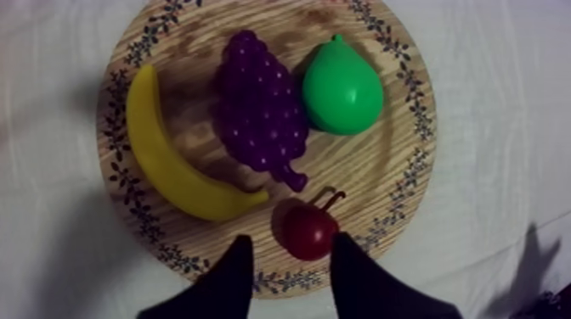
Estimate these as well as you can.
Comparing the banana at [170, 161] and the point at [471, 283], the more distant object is the point at [471, 283].
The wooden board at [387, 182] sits 31.1 centimetres from the camera.
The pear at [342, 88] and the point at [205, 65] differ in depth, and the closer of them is the pear at [342, 88].
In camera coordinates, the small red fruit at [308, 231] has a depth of 27.1 centimetres.
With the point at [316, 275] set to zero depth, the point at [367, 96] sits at -6.4 centimetres.
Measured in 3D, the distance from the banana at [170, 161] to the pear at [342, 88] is 14.6 centimetres.
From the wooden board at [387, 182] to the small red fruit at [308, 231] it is 9.8 centimetres.
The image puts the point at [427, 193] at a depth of 32.7 centimetres.
